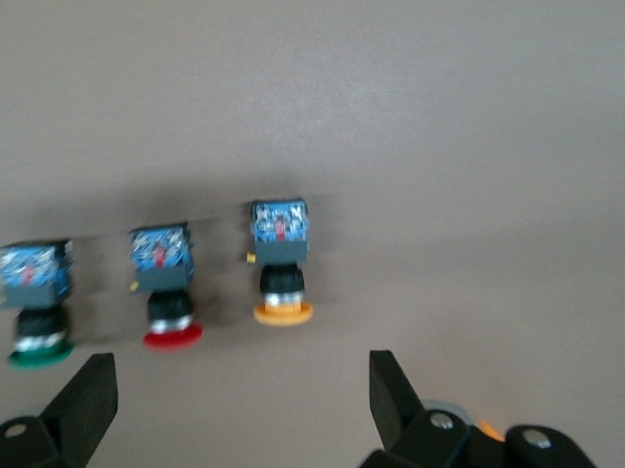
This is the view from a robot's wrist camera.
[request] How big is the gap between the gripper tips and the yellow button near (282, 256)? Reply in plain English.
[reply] Right now, the yellow button near (282, 256) is 11.8 centimeters from the gripper tips.
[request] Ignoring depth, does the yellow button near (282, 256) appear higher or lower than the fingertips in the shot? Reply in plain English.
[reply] The yellow button near (282, 256) is higher in the shot.
